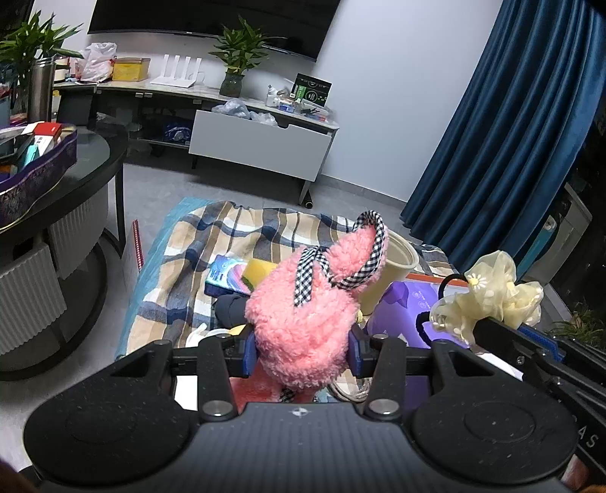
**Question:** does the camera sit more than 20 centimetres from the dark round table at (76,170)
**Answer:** yes

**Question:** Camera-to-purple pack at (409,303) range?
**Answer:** 28.8 centimetres

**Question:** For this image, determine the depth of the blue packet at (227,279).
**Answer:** 33.3 centimetres

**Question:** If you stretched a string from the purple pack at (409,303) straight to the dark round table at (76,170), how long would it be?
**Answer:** 55.4 centimetres

